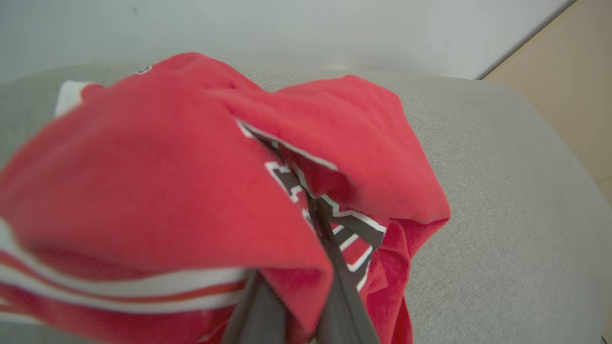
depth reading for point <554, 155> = 33.0 centimeters
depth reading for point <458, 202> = 20.8 centimeters
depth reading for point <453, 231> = 19.0 centimeters
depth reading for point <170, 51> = 39.1 centimeters
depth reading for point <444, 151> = 23.7 centimeters
